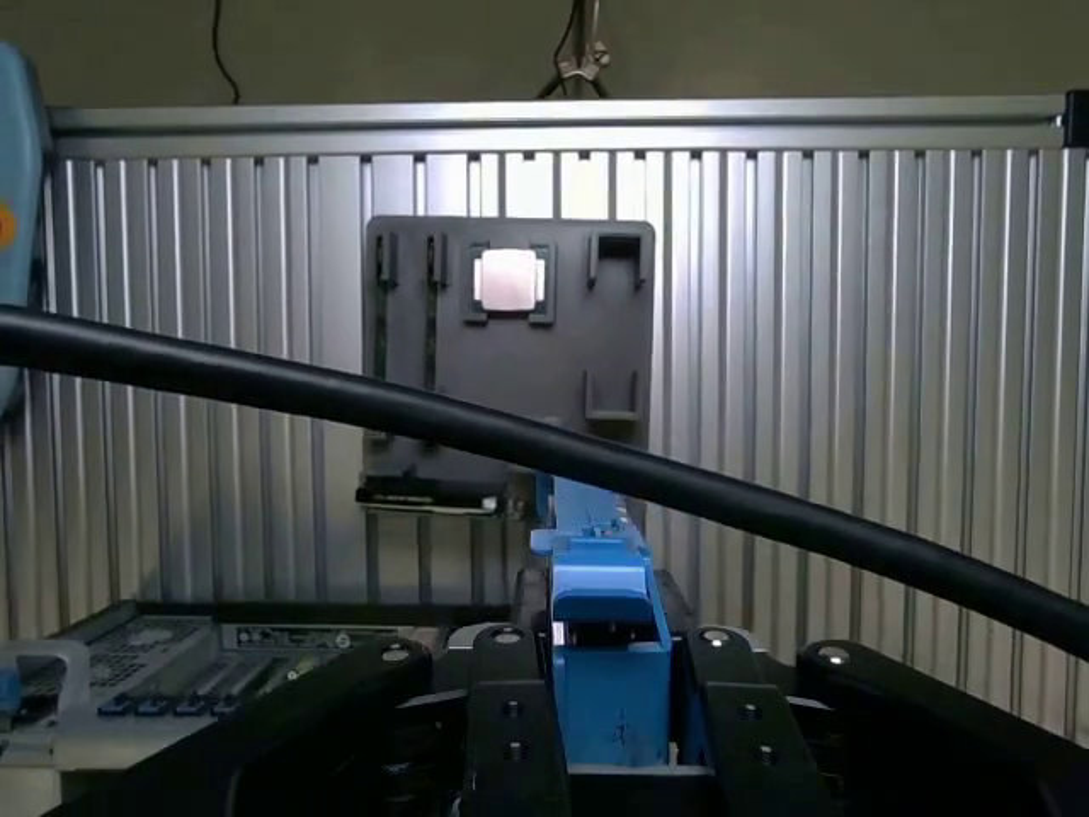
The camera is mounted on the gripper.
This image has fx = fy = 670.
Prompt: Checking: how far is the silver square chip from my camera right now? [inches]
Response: ~18.3 in.

